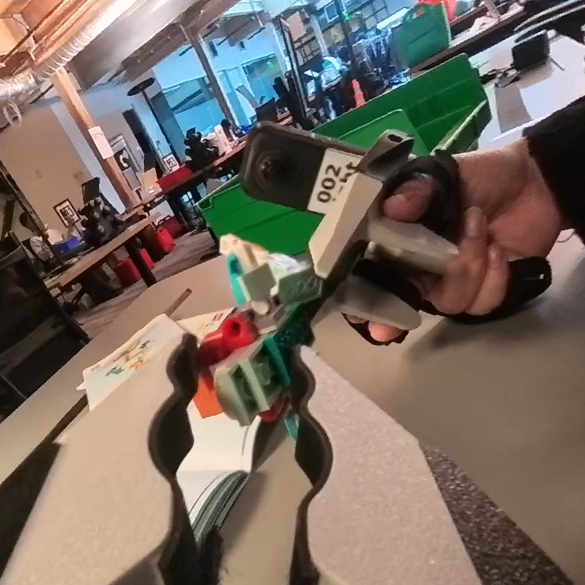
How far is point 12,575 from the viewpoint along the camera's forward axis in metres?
0.057

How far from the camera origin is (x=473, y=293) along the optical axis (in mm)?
269

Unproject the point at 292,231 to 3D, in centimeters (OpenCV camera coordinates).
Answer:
(-0.7, -6.0, 59.1)

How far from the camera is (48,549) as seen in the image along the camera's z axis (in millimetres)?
61

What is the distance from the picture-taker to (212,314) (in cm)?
53.0

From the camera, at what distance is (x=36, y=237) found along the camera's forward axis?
442.1 centimetres

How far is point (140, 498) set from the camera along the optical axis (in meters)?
0.073

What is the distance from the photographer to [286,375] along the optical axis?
0.446ft

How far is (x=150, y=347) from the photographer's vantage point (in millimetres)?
521

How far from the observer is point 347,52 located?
18.635ft
